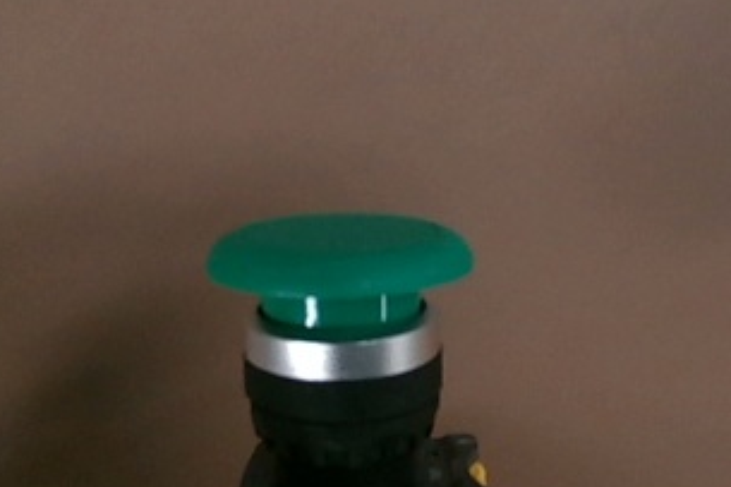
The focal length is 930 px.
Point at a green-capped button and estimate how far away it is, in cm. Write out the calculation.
Pixel: (334, 277)
Edge pixels: (212, 277), (461, 277)
Span in pixels = 461 - 212 = 249 px
Physical span ≈ 3.4 cm
Depth = focal length * physical span / span in pixels = 930 * 3.4 / 249 = 12.7 cm
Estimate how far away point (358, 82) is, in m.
0.32
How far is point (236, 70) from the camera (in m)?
0.32
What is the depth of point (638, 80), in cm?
32.0
